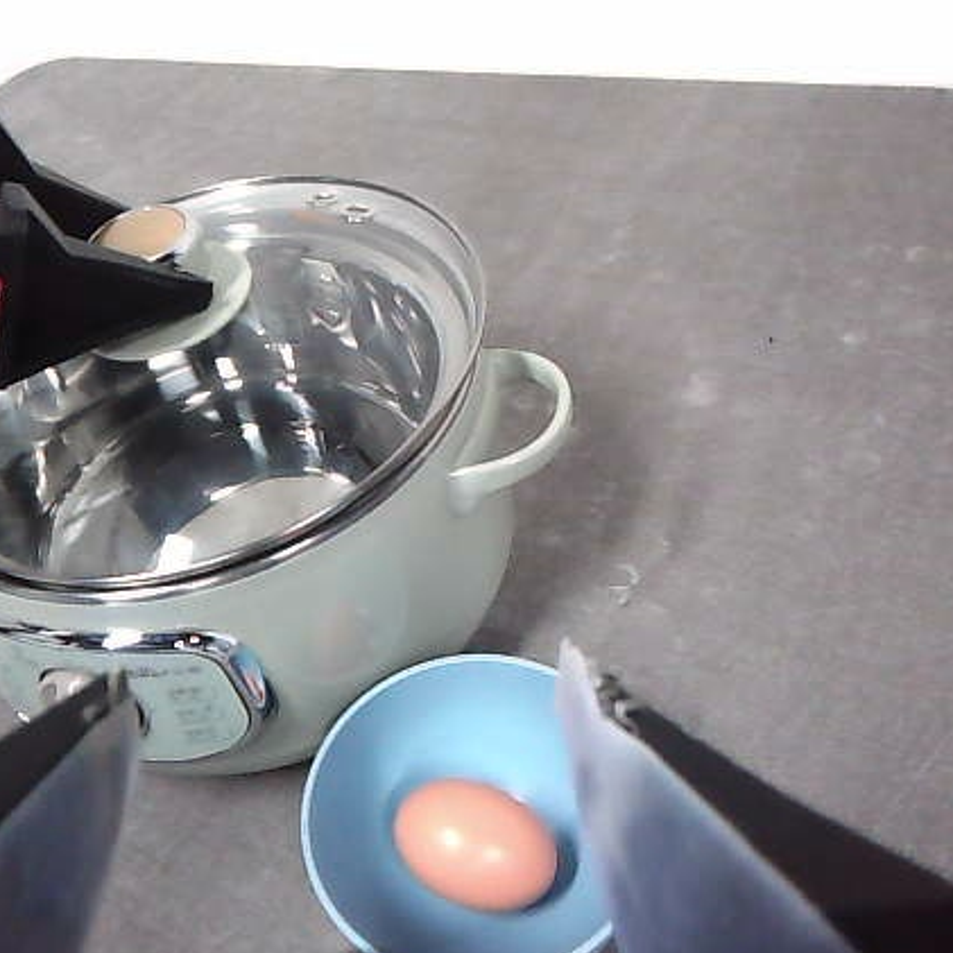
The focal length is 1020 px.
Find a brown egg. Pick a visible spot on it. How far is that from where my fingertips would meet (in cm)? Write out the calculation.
Where the fingertips would meet: at (354, 693), depth ~ 13.4 cm
Brown egg: at (476, 845), depth ~ 35.7 cm
Forward = object depth - fingertip depth = 35.7 - 13.4 = 22.3 cm
Right of the fingertips ~ 4.2 cm
Down from the fingertips ~ 9.6 cm
Distance = sqrt(forward**2 + right**2 + down**2) = sqrt(22.3**2 + 4.2**2 + 9.6**2) = 24.6 cm
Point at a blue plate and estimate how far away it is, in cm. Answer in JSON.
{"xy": [351, 773], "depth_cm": 37.9}
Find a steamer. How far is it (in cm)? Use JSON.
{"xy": [451, 548], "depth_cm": 38.9}
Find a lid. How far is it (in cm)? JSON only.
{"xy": [270, 390], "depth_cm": 52.0}
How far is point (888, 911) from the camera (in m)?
0.073
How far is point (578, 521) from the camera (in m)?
0.499
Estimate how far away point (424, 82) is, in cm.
87.0
